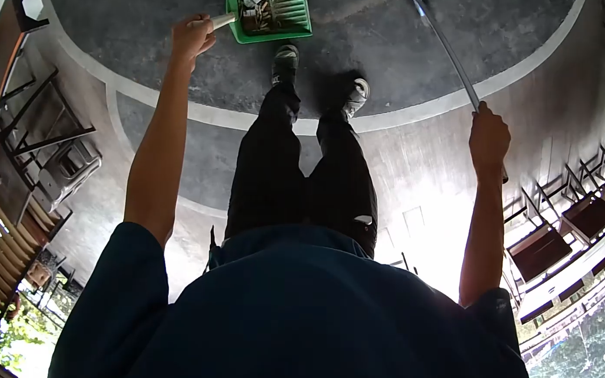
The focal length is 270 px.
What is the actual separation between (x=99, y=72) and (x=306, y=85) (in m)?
1.243

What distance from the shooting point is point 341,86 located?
3.572 ft

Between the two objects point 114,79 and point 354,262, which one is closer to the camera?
point 354,262

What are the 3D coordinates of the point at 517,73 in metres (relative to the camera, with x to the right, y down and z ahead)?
(1.165, -0.592, 0.989)

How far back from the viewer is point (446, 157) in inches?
67.16

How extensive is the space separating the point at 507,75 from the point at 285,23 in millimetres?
1170

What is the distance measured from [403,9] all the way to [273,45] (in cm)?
59.5

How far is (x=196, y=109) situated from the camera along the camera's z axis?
1238 mm

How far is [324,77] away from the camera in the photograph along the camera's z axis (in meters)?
1.094

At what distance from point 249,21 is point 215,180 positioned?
1.090 metres

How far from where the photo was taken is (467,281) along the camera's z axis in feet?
1.090

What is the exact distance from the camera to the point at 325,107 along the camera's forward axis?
1.115 m

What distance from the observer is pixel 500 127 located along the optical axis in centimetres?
33.6

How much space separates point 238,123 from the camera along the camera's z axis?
1.253 metres

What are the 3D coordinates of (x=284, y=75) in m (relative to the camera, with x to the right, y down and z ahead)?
(-0.076, -0.480, 1.068)

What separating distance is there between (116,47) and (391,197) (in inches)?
80.50

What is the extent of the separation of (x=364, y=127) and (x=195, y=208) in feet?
4.503

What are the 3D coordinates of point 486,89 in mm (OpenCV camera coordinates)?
(937, -482, 1052)

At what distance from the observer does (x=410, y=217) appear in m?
2.061
